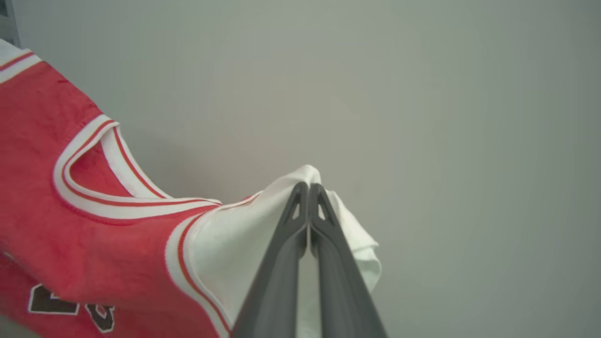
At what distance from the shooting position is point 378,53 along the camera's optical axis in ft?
0.90

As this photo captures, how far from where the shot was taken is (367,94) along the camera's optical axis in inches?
11.30

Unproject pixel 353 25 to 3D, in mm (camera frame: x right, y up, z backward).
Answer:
(64, 172, -273)

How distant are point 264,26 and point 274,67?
5.3 cm

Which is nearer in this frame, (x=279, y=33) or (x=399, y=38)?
(x=399, y=38)

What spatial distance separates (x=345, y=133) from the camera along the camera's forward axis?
0.31 meters

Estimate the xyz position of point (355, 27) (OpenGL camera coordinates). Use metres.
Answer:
(0.066, 0.168, -0.273)

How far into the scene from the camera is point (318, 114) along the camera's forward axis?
0.31m

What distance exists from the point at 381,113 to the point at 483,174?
144mm

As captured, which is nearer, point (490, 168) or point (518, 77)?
point (518, 77)

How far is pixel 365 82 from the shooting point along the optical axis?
28.4 centimetres

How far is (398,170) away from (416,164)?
0.073ft

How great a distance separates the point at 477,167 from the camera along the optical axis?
0.903 ft

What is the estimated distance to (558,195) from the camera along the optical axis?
0.26 metres

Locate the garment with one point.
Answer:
(70, 225)

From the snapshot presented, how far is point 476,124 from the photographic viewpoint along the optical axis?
0.863 ft

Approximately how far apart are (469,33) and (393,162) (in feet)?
0.54
